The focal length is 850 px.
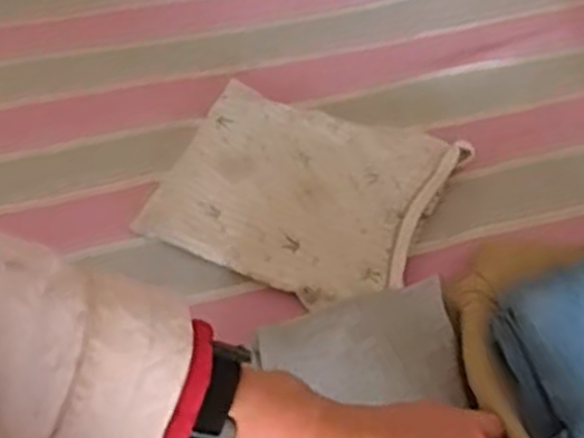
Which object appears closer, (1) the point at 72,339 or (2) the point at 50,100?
(1) the point at 72,339

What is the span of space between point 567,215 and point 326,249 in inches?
7.95

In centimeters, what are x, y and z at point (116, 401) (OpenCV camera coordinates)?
(-7.4, 7.7, 36.4)

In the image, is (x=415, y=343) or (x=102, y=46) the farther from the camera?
(x=102, y=46)

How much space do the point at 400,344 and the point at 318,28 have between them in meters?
0.422

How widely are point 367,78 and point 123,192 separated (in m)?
0.259

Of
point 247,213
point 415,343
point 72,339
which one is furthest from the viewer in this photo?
point 247,213

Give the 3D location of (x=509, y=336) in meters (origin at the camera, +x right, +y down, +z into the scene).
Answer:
(0.125, 0.067, 0.489)

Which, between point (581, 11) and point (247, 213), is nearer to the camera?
point (247, 213)

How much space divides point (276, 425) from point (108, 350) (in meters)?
0.083

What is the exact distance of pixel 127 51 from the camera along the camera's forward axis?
0.858 meters

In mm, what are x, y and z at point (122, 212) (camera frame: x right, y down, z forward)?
(-139, -5, 703)

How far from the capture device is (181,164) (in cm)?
72.1

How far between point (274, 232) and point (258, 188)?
5.0cm

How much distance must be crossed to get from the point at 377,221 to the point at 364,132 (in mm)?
105

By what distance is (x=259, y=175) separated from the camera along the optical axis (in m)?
0.711

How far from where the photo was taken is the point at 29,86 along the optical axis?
83.5 cm

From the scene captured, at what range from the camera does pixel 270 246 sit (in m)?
0.663

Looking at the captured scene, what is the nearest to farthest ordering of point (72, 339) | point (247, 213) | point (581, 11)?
point (72, 339), point (247, 213), point (581, 11)

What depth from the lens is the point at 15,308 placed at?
0.354 m

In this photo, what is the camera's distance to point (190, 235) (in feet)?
2.211

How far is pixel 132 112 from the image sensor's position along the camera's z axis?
30.95 inches

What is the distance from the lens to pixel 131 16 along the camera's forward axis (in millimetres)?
891
